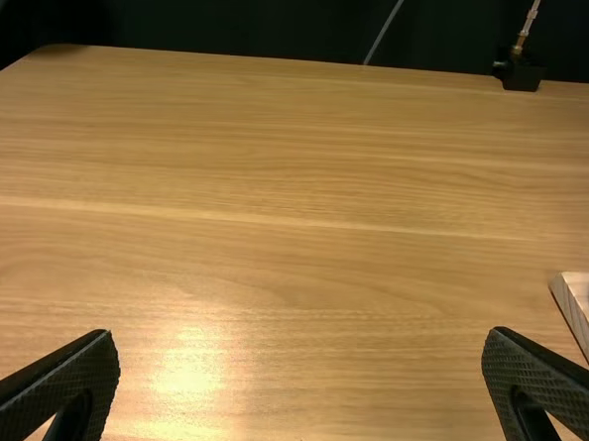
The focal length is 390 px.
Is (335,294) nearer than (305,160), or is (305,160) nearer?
(335,294)

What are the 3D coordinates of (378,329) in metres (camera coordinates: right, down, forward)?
(0.053, 0.069, 0.244)

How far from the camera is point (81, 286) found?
0.840 ft

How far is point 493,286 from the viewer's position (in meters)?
0.273

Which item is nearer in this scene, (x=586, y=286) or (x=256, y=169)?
(x=586, y=286)

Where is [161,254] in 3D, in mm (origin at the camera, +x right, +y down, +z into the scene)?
(-96, 24, 281)

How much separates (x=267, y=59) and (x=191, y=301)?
431mm

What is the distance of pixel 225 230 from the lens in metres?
0.303

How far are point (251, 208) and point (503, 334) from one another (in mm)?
260

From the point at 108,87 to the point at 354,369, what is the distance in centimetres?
44.3

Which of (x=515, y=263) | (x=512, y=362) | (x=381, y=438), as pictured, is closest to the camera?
(x=512, y=362)

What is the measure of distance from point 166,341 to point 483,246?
243 millimetres

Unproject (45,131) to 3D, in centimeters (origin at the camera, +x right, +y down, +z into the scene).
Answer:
(-25.6, -9.2, 39.5)

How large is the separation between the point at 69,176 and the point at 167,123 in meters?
0.119

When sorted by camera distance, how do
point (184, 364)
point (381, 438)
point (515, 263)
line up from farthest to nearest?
point (515, 263), point (184, 364), point (381, 438)

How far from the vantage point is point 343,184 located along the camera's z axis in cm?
35.3

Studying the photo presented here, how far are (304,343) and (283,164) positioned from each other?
0.624ft

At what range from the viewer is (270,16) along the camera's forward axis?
1.825ft

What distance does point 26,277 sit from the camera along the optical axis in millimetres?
259

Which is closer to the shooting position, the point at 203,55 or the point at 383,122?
the point at 383,122

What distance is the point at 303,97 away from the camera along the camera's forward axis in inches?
19.00

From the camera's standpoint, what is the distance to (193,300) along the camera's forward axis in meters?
0.253

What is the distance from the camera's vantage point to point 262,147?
0.394m
